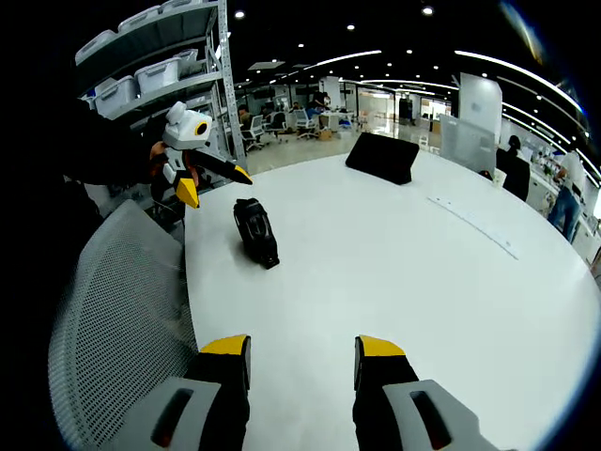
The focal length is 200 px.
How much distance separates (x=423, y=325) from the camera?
0.628 ft

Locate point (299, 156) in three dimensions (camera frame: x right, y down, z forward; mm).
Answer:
(-74, -1274, 2917)

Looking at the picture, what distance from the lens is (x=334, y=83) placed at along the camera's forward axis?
4.280m

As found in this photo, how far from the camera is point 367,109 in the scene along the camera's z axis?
4.569m

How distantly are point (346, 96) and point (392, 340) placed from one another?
627.9 centimetres

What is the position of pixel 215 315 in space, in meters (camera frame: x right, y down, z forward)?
(-0.117, 0.102, 0.232)

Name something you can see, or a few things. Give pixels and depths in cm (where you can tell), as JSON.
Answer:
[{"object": "tape measure", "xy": [255, 230], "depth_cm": 30.1}, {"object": "grey mesh chair", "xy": [123, 311]}]

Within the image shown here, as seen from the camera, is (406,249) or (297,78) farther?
(297,78)

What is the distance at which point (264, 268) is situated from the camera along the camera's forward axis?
290 mm

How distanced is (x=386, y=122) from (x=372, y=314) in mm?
5529

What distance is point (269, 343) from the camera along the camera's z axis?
201 millimetres

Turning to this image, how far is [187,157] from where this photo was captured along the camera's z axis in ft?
0.965

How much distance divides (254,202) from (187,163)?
0.496ft

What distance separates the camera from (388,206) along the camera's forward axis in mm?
388

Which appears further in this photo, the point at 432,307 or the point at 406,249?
the point at 406,249

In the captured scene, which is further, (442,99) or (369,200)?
(442,99)

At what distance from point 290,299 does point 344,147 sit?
11.419ft

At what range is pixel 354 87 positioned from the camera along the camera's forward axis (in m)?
4.512
